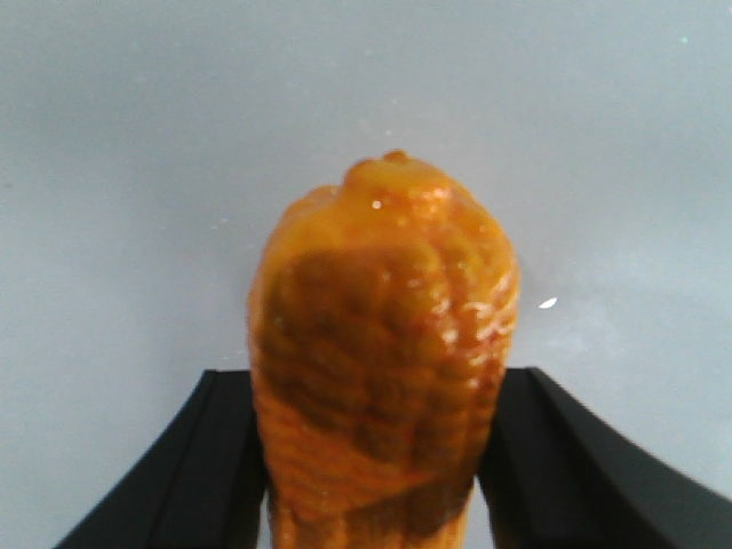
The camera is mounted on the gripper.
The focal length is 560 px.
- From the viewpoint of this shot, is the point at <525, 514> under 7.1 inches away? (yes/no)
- Yes.
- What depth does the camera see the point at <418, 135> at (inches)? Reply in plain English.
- From the viewpoint of this photo, the point at <418, 135> is 4.7 inches away.
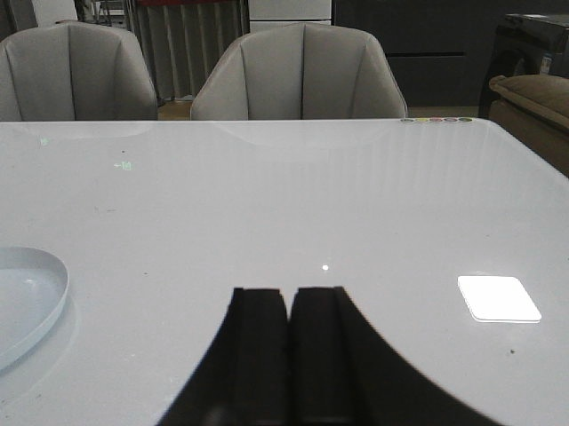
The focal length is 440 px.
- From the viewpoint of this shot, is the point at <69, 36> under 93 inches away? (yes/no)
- Yes.
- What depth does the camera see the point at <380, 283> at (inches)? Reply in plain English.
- From the viewpoint of this photo, the point at <380, 283> is 16.3 inches away.
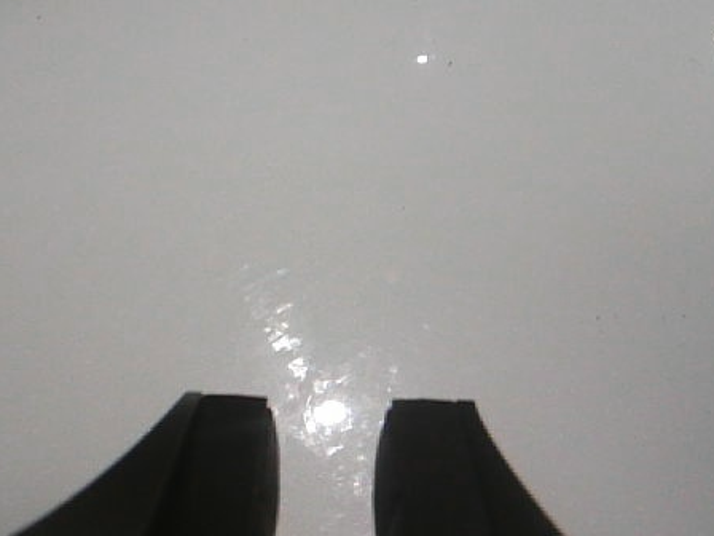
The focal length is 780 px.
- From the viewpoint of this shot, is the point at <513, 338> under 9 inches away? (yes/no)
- No.
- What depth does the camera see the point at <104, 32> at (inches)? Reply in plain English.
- From the viewpoint of this photo, the point at <104, 32> is 26.0 inches away.
